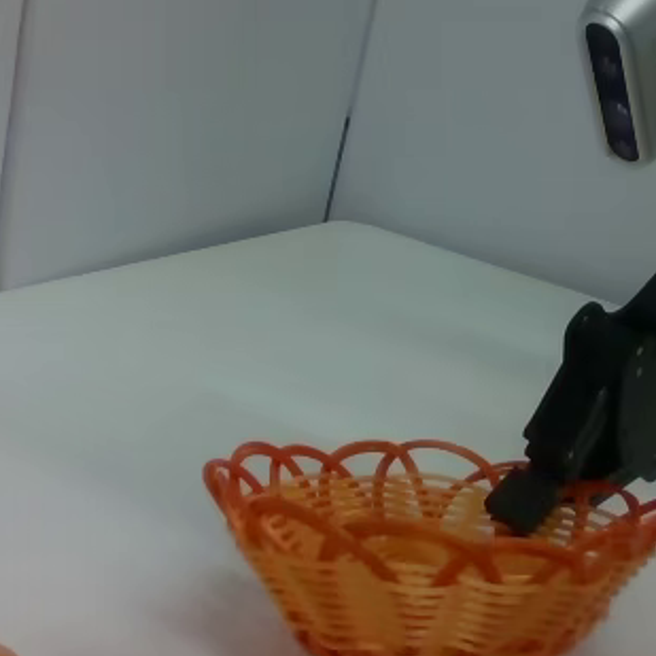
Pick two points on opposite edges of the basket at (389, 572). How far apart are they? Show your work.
Real span ~ 11.6 cm
Opposite edges: (224, 513), (606, 612)
Span in the image = sqrt((606 - 224)**2 + (612 - 513)**2) = 395 px
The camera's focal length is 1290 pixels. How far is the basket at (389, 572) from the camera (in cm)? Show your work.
Distance = focal length * real span / span in the image = 1290 * 11.6 / 395 = 37.9 cm
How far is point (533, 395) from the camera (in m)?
0.666
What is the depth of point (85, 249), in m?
0.700
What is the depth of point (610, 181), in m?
0.866
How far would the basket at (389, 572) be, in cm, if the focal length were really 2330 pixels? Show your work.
Distance = focal length * real span / span in the image = 2330 * 11.6 / 395 = 68.4 cm
